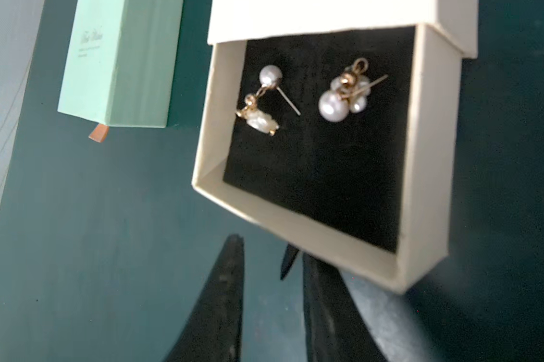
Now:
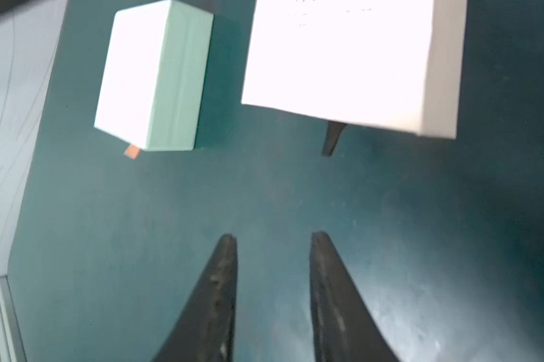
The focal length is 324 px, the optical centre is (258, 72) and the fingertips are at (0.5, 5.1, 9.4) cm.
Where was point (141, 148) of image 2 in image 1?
[105, 124]
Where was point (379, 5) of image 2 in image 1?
out of view
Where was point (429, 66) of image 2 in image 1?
out of view
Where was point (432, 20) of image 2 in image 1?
out of view
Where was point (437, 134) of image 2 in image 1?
[454, 38]
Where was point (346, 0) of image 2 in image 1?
out of view
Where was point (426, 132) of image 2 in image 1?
[443, 27]
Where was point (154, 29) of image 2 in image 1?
out of view
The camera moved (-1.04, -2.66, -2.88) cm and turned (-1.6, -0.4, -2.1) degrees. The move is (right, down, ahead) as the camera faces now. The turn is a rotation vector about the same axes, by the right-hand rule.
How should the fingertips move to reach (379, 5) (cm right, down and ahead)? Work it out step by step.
Same point in image 1: out of view, so can't triangulate
Depth ≈ 10.8 cm
Right of the camera = (x - centre x) * depth / focal length = (379 - 258) * 10.8 / 324 = 4.0 cm
Down from the camera = (y - centre y) * depth / focal length = (5 - 72) * 10.8 / 324 = -2.2 cm
From the fingertips = (right, down, depth) - fingertips = (4.0, -2.2, 10.8) - (0.5, 5.1, 9.4) = (3.5, -7.3, 1.4) cm
Between the fingers? no
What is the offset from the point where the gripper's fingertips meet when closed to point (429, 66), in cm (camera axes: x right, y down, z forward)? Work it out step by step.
Same point in image 1: out of view, so can't triangulate
Depth ≈ 9.7 cm
Right of the camera = (x - centre x) * depth / focal length = (429 - 258) * 9.7 / 324 = 5.1 cm
Down from the camera = (y - centre y) * depth / focal length = (66 - 72) * 9.7 / 324 = -0.2 cm
From the fingertips = (right, down, depth) - fingertips = (5.1, -0.2, 9.7) - (0.5, 5.1, 9.4) = (4.6, -5.3, 0.3) cm
Between the fingers? no
